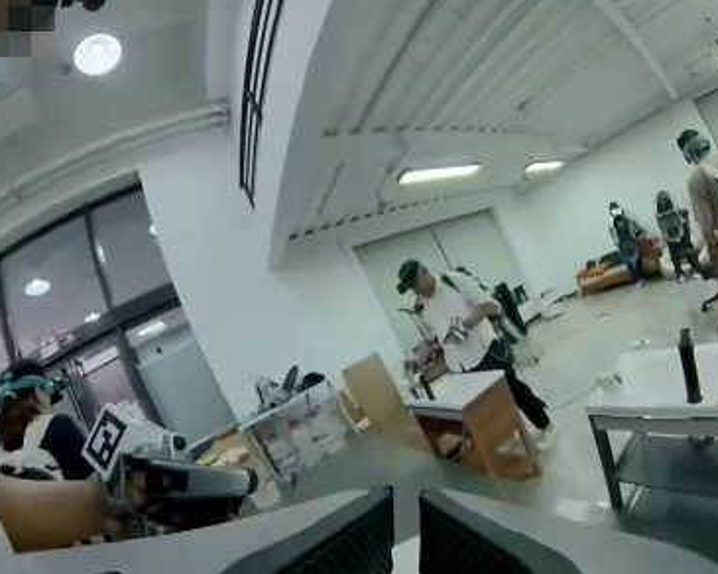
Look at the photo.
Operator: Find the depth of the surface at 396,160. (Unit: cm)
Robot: 316.9 cm
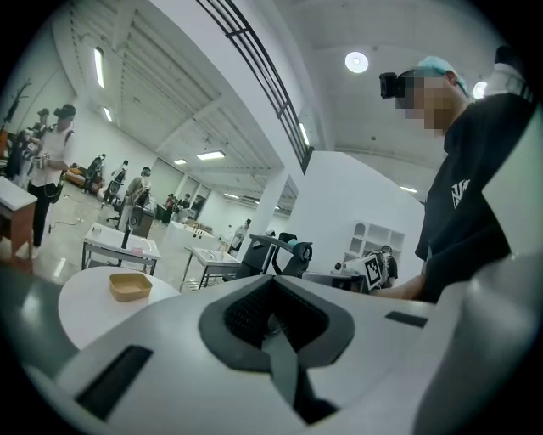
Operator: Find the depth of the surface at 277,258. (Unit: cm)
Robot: 144.1 cm
